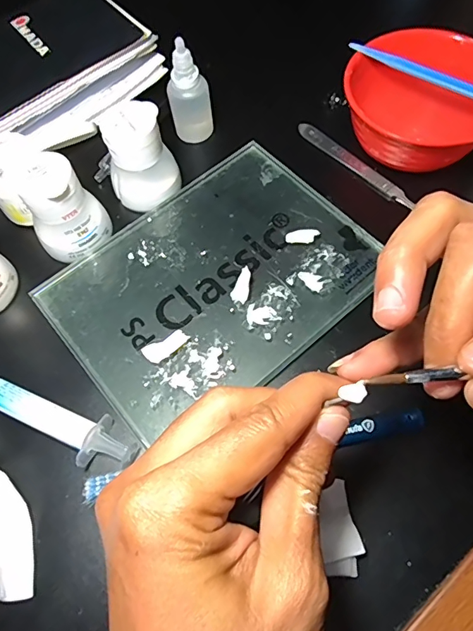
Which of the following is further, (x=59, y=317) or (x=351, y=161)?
(x=351, y=161)

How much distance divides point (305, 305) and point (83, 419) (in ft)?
0.495

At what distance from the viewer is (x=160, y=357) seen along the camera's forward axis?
0.899ft

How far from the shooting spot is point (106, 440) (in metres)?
0.254

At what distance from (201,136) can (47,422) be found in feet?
0.805

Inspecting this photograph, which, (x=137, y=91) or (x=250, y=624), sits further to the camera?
(x=137, y=91)

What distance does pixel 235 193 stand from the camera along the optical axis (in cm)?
33.4

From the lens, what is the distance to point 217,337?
279 millimetres

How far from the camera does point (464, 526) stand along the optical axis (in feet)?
0.773

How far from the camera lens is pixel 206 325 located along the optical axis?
28.2 cm

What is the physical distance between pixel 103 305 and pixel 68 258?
4.6 centimetres

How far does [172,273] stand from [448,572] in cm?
23.1

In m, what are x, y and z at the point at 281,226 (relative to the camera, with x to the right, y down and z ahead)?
(0.032, -0.063, 0.319)

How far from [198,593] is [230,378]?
15.1 centimetres

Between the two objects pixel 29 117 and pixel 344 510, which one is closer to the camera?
pixel 344 510

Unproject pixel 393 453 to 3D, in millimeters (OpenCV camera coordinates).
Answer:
(86, 76, 248)

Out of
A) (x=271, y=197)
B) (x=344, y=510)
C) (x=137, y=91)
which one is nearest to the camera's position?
(x=344, y=510)

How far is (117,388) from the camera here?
272 mm

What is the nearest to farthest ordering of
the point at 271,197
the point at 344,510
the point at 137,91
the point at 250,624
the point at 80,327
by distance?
1. the point at 250,624
2. the point at 344,510
3. the point at 80,327
4. the point at 271,197
5. the point at 137,91

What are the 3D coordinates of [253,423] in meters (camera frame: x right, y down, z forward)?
(0.006, 0.036, 0.148)

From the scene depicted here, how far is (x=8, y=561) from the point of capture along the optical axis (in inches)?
9.24

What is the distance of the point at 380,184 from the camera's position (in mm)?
333
